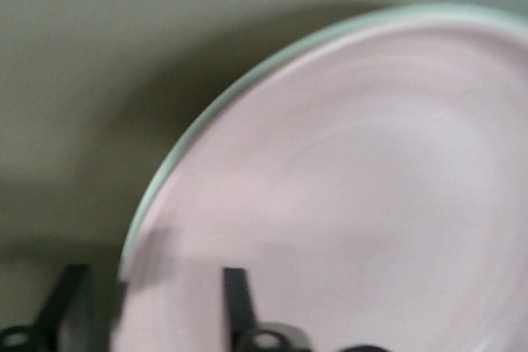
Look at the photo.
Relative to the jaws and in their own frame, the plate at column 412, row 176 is 0.09 m to the right, 0.04 m up and 0.03 m forward.
